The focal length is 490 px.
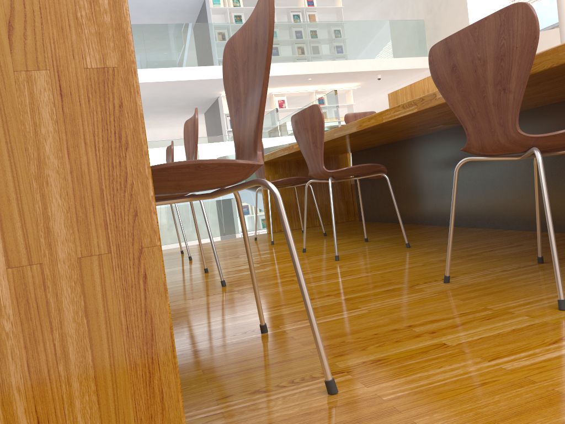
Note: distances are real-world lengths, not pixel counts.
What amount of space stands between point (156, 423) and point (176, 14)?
1135 cm

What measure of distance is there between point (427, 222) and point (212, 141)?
1.71m

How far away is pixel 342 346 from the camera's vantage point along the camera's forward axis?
3.36 feet

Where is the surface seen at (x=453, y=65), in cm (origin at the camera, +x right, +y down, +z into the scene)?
(46, -39, 132)

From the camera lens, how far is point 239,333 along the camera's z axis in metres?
1.21

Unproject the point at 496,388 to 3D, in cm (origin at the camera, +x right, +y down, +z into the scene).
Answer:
(33, 27, 75)

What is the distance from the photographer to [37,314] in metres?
0.36

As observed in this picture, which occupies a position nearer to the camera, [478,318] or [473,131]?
[478,318]

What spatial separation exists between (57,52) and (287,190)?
11.6 feet

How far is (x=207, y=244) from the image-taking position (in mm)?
3612

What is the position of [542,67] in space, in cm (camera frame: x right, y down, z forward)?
(66, -37, 124)

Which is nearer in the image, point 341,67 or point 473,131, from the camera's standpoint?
point 473,131

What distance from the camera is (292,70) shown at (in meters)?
8.80

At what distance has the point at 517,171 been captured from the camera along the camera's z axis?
231 centimetres

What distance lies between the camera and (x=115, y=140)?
381 mm

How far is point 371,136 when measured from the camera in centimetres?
258

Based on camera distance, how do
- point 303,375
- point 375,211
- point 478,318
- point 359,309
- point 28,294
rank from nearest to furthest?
point 28,294 < point 303,375 < point 478,318 < point 359,309 < point 375,211

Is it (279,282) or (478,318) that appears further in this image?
(279,282)

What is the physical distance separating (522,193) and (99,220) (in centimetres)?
231

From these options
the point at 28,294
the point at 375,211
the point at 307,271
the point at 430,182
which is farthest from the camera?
the point at 375,211

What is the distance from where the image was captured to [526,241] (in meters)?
2.02

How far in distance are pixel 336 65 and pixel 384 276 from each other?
7.98m

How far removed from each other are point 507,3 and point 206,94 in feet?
18.3
